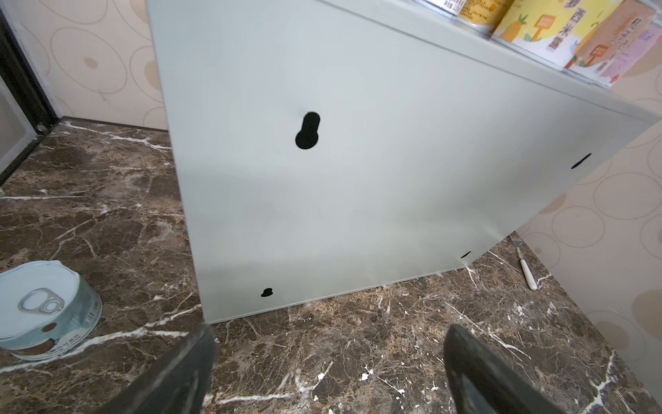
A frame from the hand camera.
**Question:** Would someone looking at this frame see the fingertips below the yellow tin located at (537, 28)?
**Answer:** Yes.

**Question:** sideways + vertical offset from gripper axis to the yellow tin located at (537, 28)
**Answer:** Shift 18.8 cm right and 12.7 cm up.

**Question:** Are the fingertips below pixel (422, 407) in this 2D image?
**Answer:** No.

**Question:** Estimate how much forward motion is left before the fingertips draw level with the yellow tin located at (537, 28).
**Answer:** 18.5 cm along the approach axis.

